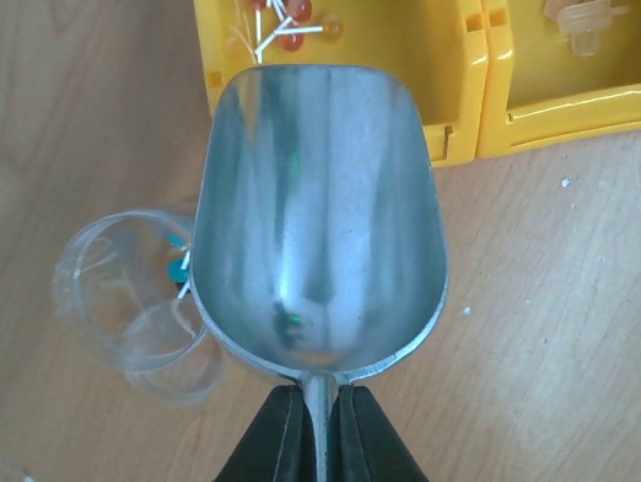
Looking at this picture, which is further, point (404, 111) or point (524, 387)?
point (524, 387)

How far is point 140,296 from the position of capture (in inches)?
12.01

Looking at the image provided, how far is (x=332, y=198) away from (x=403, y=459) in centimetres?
6.6

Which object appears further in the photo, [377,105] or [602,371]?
[602,371]

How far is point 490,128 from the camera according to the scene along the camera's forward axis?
231 mm

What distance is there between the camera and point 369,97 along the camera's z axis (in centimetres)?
12.5

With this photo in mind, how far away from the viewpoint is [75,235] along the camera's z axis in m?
0.304

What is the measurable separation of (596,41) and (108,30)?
0.284m

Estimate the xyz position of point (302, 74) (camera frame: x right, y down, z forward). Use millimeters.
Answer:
(-5, -44, 127)

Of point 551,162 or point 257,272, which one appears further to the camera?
point 551,162

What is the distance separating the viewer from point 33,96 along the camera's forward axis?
0.296 meters

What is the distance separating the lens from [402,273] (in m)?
0.110

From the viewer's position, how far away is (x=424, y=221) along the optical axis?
11.3 cm

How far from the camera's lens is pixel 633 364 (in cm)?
28.7

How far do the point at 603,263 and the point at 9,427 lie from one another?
398 mm

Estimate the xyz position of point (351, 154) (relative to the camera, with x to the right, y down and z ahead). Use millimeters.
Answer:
(8, -21, 119)

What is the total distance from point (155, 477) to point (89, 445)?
50mm

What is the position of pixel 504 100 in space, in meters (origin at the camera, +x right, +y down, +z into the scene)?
(0.083, -0.064, 0.217)

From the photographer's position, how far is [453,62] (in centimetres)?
22.4

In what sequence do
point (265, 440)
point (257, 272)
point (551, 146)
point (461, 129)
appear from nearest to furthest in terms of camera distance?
point (265, 440) < point (257, 272) < point (461, 129) < point (551, 146)

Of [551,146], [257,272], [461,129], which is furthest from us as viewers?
[551,146]

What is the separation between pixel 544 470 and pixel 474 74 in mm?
245

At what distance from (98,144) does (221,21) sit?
0.423 ft
